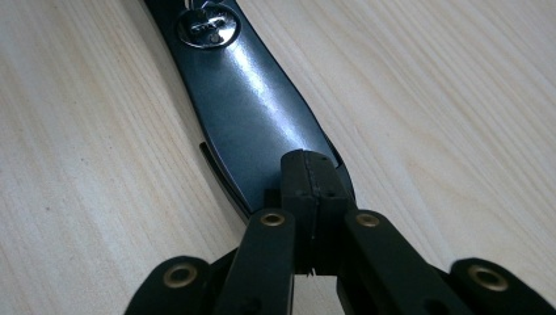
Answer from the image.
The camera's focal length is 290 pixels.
Which is closest to the camera between the spot at (207, 130) and the spot at (344, 74)?
Answer: spot at (207, 130)
Which is closest to the camera between the spot at (418, 70) and the spot at (75, 138)?
Answer: spot at (75, 138)
Which is closest to the camera between the spot at (13, 181) and the spot at (484, 281)?
Answer: spot at (484, 281)
